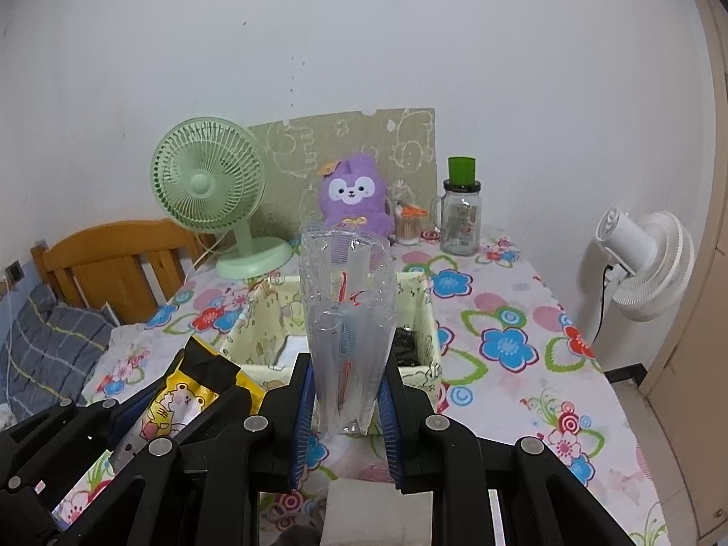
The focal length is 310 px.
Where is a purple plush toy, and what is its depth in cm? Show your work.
Position in the image: (353, 189)
Edge pixels: (319, 207), (385, 192)
Apparent span = √((385 − 319)² + (207 − 192)²) = 68 px
Actual span ≈ 13.3 cm
Distance = focal length × actual span / apparent span = 310 × 13.3 / 68 = 60.6 cm
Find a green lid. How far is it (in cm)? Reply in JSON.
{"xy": [461, 166], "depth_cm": 50.3}
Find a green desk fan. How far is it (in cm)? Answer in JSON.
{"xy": [209, 166], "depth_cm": 45.0}
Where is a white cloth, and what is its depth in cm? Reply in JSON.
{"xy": [370, 522], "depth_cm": 17.4}
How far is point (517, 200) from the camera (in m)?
0.64
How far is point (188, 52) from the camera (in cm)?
51.5
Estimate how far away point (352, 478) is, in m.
0.24
